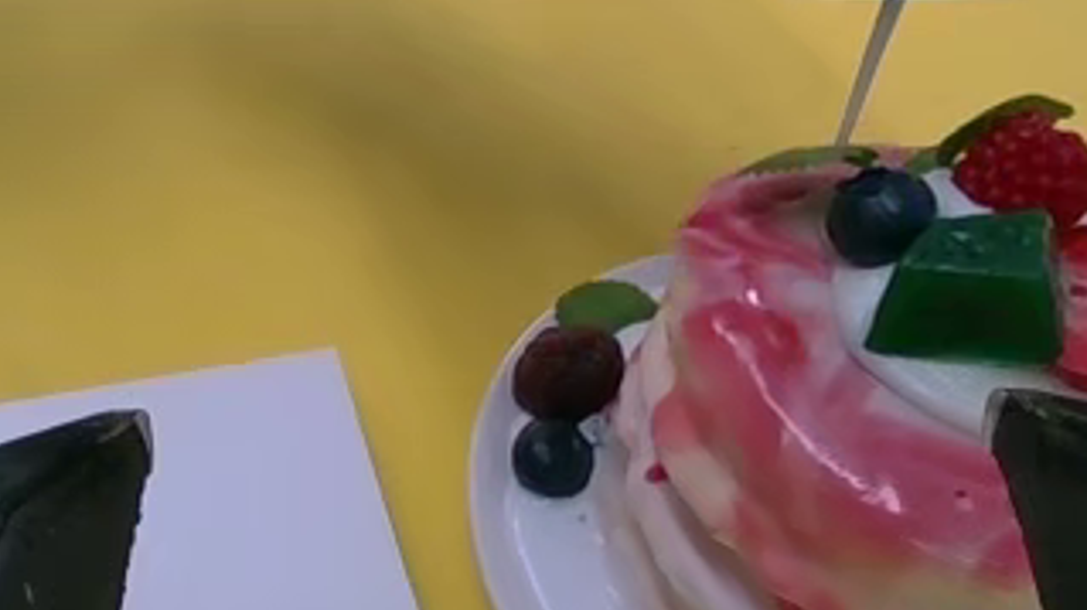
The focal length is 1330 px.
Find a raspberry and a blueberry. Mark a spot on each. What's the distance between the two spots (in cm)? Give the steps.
Raspberry: at (1020, 165), depth: about 17.8 cm
Blueberry: at (884, 206), depth: about 17.7 cm
Difference in the image plane: about 2.0 cm
Depth difference = 17.8 - 17.7 = 0.1 cm
Total distance = sqrt(difference in the image plane^2 + depth difference^2) = sqrt(2.0^2 + 0.1^2) = 2.0 cm
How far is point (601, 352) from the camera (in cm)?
22.7
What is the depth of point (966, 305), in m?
0.166
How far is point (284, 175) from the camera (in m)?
0.283
